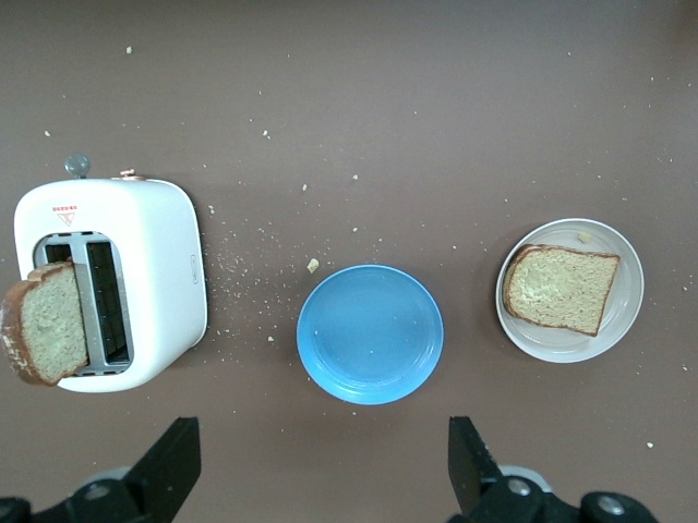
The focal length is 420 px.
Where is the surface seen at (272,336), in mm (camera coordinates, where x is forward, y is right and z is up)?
(595, -113, -98)

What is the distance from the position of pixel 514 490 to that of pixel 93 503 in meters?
0.100

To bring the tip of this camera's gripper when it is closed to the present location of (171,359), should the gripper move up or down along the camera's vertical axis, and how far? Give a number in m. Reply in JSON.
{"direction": "down", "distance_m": 0.044}

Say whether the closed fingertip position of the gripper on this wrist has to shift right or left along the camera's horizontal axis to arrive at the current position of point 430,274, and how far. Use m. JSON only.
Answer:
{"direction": "right", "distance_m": 0.116}

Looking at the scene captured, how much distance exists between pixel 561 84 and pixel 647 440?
0.522 metres

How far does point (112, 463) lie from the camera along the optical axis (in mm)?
629

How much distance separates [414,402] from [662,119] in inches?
19.74

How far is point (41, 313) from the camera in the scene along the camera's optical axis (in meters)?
0.377

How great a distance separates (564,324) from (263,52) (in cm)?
52.3

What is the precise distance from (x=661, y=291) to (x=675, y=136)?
8.15 inches

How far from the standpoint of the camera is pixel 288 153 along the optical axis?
554 millimetres

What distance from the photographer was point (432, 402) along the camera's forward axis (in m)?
0.608

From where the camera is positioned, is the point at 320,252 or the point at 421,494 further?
the point at 421,494

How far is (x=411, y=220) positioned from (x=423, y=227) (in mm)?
19

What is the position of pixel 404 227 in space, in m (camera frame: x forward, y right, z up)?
(0.569, 0.069, 0.053)

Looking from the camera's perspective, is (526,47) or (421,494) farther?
(421,494)

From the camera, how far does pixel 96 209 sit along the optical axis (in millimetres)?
406

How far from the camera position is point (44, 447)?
0.625 metres

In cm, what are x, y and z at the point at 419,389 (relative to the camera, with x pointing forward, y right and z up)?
(60.5, 9.6, -17.7)

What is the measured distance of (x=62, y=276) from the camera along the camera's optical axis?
40.5cm

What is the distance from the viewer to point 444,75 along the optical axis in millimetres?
537

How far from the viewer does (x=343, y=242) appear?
57.3 centimetres

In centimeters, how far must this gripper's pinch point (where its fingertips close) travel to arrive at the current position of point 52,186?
39.7

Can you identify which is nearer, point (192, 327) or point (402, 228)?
point (192, 327)

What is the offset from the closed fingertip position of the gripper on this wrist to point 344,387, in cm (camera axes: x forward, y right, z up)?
(42.8, -0.2, -10.8)
